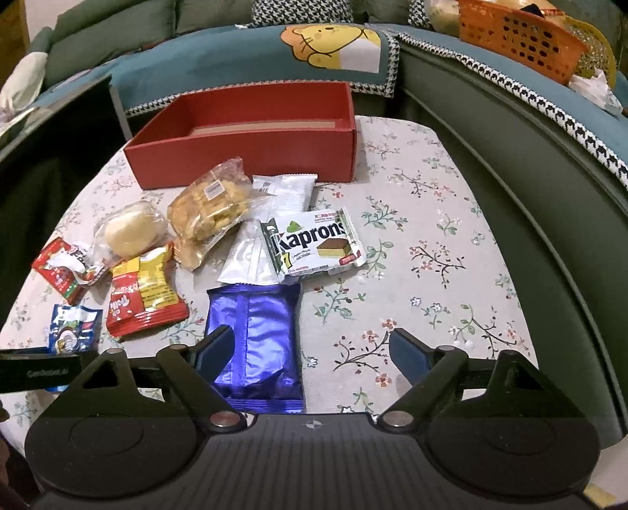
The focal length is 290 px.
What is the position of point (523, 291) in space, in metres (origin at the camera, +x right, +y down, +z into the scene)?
(0.291, 0.037, 0.329)

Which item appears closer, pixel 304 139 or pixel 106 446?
pixel 106 446

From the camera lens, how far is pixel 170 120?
0.376m

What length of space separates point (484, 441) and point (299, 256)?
19.6cm

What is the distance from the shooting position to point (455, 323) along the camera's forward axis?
0.699 ft

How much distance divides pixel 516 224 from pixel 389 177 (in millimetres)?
195

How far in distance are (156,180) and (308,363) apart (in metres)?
0.293

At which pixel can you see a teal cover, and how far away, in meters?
[274, 51], 0.516 meters

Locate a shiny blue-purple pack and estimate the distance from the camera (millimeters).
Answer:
(258, 345), 198 millimeters

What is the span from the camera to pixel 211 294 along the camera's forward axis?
227mm

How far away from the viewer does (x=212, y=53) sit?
50.6cm

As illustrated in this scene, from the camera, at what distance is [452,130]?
449 millimetres

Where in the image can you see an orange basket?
(517, 35)

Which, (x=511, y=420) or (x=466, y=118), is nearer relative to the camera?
(x=511, y=420)

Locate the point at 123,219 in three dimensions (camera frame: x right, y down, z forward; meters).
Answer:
(-0.180, -0.043, 0.236)

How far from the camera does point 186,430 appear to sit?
4.9 cm

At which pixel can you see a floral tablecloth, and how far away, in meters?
(431,251), 0.259 meters

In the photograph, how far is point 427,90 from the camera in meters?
0.497

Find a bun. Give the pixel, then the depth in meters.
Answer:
[130,235], 0.238 meters

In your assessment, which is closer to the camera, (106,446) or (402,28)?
(106,446)

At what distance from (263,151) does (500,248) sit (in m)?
0.356

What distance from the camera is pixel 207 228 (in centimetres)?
23.5

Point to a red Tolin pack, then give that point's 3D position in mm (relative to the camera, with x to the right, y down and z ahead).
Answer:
(145, 297), at (-140, 28, 217)
